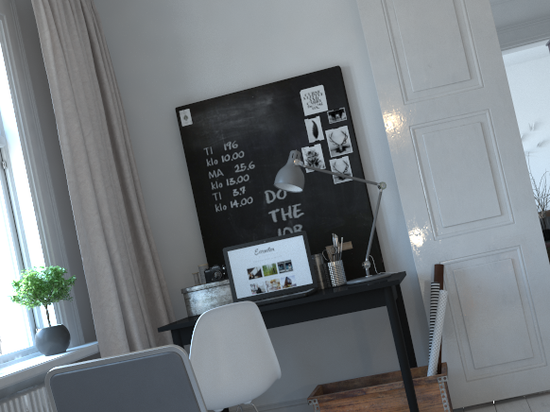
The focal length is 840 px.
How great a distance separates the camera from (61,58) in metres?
4.05

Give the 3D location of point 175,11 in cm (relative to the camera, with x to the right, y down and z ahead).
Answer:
(-57, -110, 478)

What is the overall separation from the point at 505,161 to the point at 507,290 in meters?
0.66

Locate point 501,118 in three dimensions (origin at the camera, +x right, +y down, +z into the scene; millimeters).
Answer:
(1163, -449, 4332)

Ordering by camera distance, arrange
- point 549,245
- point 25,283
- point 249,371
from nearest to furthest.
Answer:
point 249,371 < point 25,283 < point 549,245

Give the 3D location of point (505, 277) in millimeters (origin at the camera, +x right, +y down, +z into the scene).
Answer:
(1175, 365, 4288)

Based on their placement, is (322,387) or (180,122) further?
(180,122)

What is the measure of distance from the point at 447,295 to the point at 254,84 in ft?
5.19

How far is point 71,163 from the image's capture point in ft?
12.9

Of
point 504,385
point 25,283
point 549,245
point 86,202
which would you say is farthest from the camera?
point 549,245

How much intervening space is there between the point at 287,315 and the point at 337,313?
0.77 ft

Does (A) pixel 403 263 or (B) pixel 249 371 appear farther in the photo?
(A) pixel 403 263

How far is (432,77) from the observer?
4360 mm

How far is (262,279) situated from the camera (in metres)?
4.26

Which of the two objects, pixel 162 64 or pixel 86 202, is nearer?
pixel 86 202

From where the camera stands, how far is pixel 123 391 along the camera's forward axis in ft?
7.51

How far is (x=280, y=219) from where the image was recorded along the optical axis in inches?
180

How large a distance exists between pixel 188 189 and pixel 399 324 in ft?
5.13

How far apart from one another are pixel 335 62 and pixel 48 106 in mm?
1548

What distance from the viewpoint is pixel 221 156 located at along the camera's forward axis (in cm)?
465

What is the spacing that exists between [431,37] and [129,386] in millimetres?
2771

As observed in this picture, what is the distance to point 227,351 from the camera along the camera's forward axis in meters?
3.37

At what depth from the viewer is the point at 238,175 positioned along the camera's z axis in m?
4.63
